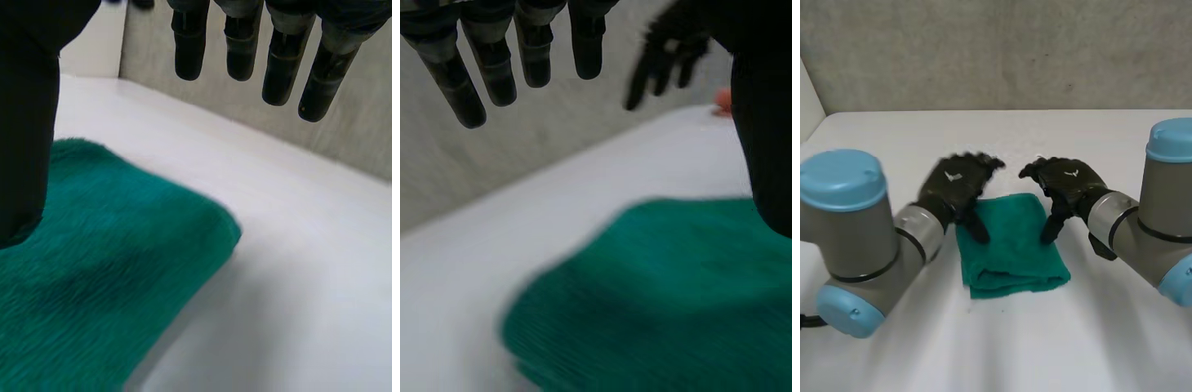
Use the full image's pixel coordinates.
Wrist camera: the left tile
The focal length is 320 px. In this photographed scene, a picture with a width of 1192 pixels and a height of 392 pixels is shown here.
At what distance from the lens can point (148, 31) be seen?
31.92 inches

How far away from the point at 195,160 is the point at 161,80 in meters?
0.464

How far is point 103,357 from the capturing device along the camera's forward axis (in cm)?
15.7

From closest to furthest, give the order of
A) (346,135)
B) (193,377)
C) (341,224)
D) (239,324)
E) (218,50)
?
(193,377)
(239,324)
(341,224)
(346,135)
(218,50)

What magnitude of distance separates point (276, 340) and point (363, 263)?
0.150 meters

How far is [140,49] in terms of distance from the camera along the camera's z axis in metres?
0.841

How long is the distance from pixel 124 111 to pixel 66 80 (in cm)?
22.6

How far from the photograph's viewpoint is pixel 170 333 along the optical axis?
18.5 cm

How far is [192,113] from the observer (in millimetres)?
695

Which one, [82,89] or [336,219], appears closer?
[336,219]

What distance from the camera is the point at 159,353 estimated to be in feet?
0.565

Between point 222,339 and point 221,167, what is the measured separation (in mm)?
277

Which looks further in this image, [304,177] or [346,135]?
[346,135]

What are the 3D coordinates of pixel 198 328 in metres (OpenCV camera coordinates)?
(0.001, 0.080, 0.193)

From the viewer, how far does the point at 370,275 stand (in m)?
0.290

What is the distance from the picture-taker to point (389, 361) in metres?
0.208

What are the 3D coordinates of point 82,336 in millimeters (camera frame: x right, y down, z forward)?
(-58, 73, 163)
